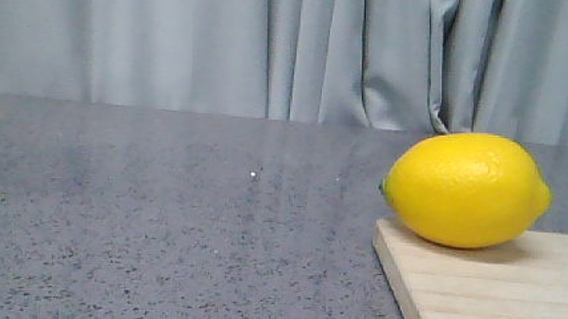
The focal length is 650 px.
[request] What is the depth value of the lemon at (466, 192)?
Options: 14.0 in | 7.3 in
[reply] 14.0 in
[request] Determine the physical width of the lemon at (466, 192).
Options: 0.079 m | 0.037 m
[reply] 0.079 m
